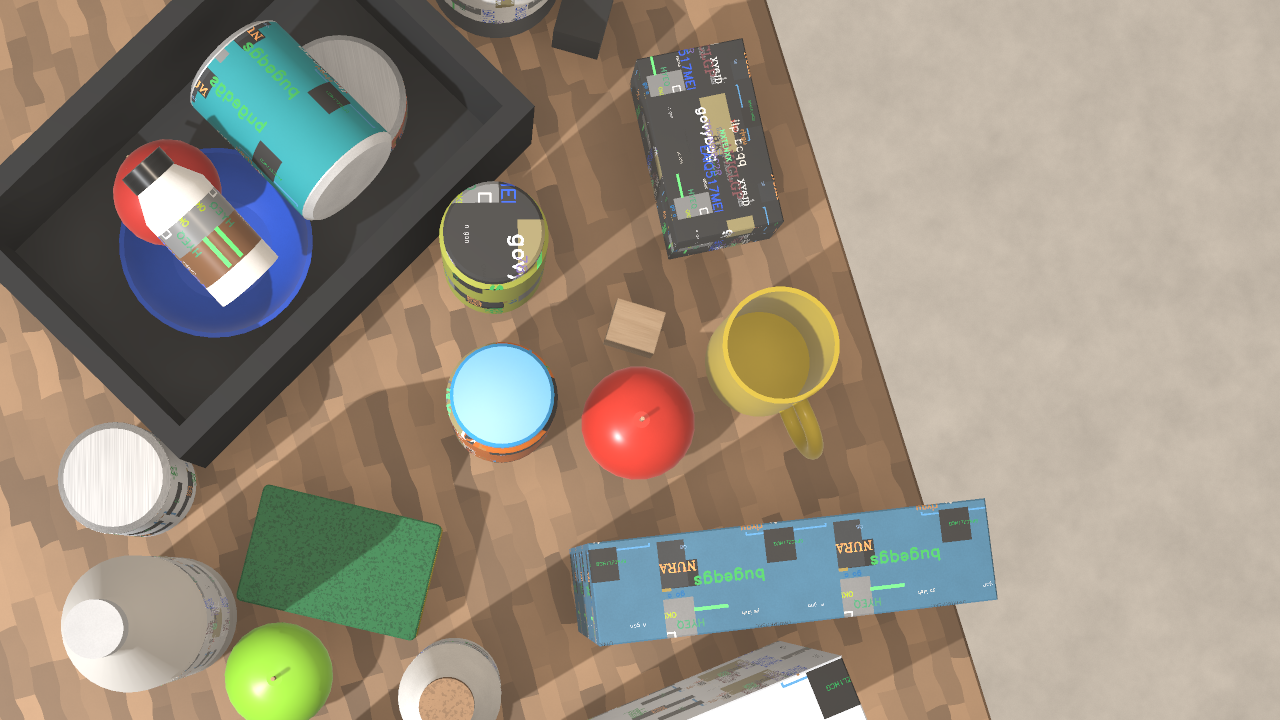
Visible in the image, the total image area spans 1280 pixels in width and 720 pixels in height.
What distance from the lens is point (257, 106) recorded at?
134.6 cm

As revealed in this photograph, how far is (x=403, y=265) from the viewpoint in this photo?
1433 mm

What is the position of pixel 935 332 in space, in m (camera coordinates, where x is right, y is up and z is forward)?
(0.320, 0.030, 2.406)

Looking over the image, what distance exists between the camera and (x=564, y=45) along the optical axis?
146.0 centimetres

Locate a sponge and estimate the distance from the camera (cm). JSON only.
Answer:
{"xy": [339, 562], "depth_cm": 139.3}

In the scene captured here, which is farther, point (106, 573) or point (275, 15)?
point (275, 15)

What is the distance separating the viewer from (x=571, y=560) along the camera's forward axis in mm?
1423

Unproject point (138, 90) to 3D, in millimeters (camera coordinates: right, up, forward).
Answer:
(-311, 167, 1377)

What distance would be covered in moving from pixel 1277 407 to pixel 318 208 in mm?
1394

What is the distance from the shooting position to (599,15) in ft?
4.695

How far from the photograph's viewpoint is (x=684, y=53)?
1.404 m

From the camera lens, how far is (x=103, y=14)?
145.6cm

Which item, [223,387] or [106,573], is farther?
[223,387]

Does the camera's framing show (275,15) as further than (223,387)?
Yes

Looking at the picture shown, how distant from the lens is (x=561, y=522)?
4.740 feet

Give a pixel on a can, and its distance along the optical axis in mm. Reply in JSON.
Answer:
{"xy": [290, 119], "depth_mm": 1342}

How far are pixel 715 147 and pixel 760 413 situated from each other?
0.174 meters

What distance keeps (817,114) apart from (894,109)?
0.085m

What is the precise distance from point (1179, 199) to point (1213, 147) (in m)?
0.071
